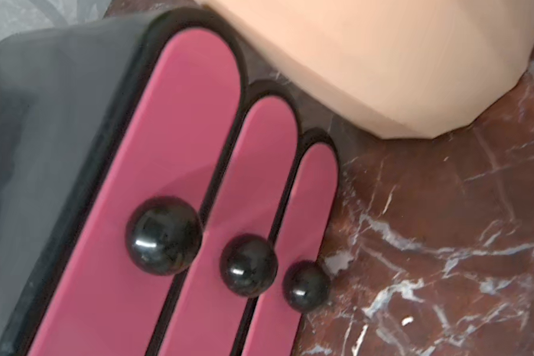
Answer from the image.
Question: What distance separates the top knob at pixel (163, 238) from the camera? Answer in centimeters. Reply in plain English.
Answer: Along the camera's viewing axis, the top knob at pixel (163, 238) is 15.6 centimeters out.

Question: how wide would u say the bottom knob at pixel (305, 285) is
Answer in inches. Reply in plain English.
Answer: The width across the bottom knob at pixel (305, 285) works out to 1.1 inches.

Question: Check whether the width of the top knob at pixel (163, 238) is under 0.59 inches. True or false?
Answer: false

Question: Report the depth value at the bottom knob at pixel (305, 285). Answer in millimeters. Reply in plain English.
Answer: The range from the camera to the bottom knob at pixel (305, 285) is 240 millimeters.

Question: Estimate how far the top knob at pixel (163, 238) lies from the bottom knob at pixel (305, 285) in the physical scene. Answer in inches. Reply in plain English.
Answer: Between the bottom knob at pixel (305, 285) and the top knob at pixel (163, 238), the distance is 4.4 inches.

